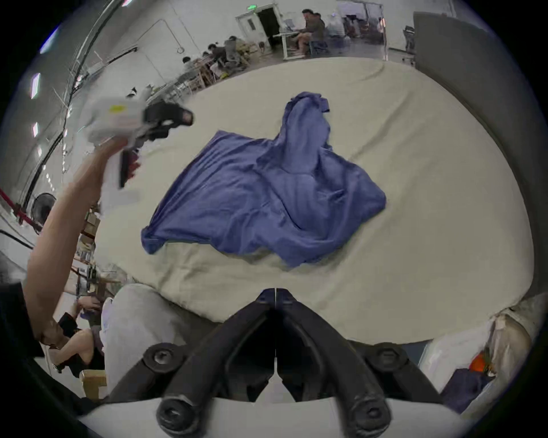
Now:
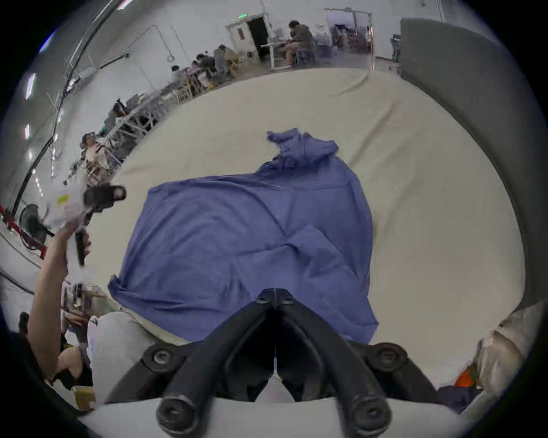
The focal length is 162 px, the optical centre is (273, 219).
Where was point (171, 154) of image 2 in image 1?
[191, 136]
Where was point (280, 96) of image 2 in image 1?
[298, 84]
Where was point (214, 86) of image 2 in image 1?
[227, 75]
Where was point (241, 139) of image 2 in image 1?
[264, 121]
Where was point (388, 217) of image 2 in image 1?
[405, 191]
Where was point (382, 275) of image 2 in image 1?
[403, 241]
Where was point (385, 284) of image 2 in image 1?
[406, 249]
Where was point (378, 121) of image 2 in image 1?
[392, 110]
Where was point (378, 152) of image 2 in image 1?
[394, 136]
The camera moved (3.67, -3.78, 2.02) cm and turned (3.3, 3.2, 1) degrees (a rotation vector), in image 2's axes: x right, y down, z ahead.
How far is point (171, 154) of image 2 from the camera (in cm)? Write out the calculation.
Same point in image 1: (191, 136)
Lens distortion: too large to triangulate
Estimated depth ~ 51.1 cm
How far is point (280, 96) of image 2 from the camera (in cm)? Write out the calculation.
Same point in image 1: (298, 84)
Lens distortion: too large to triangulate
Estimated depth ~ 53.7 cm
